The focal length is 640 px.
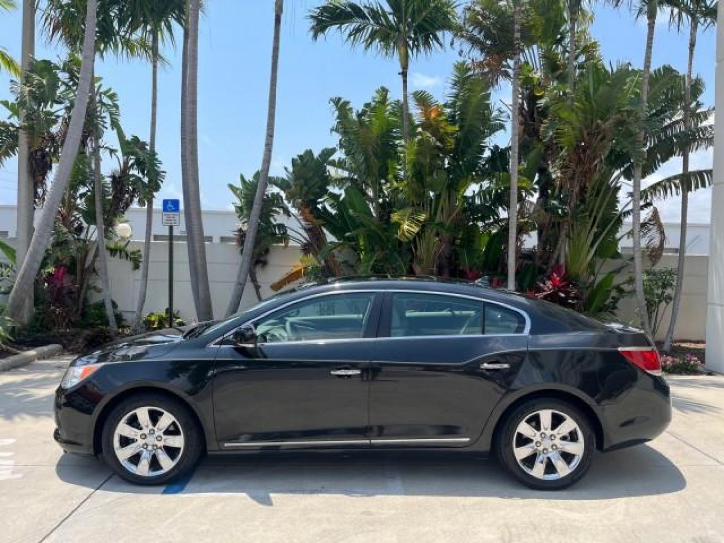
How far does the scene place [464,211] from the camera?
11.9 m

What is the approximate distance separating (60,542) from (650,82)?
36.0 feet

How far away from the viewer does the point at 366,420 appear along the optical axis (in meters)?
4.74

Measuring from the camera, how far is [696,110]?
11.3 metres

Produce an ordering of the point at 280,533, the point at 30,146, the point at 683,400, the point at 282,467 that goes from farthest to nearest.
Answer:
the point at 30,146 > the point at 683,400 > the point at 282,467 > the point at 280,533

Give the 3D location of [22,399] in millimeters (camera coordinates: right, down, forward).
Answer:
(-3928, 1482, 7430)

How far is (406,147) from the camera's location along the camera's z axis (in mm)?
11094

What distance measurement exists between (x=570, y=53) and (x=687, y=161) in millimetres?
2829

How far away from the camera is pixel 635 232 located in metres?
10.4

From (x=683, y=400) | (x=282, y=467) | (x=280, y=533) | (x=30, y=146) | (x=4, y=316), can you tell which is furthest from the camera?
(x=30, y=146)

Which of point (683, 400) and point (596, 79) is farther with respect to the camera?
point (596, 79)

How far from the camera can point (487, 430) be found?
4.76m

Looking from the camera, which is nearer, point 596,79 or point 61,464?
point 61,464

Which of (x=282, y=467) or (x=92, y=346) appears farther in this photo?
(x=92, y=346)

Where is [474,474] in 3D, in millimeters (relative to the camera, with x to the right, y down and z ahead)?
(891, 1612, 5086)

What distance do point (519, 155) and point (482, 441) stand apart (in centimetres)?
815

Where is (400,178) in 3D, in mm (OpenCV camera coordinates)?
(705, -1700, 11758)

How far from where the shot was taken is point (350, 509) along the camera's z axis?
4.41 metres

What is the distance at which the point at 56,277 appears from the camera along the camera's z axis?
12.0 m

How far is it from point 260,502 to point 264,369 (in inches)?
36.5

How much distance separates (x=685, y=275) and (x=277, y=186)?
26.0 feet

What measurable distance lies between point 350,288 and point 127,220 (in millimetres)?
9953

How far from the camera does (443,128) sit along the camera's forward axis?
11.2 metres
